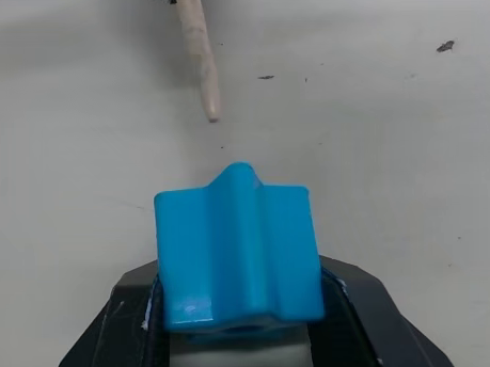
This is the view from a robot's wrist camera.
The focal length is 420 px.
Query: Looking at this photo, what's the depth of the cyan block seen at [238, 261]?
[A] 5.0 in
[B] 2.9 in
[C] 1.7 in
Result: [B]
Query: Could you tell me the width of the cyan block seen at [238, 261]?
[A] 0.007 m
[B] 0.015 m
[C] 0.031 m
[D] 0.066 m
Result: [C]
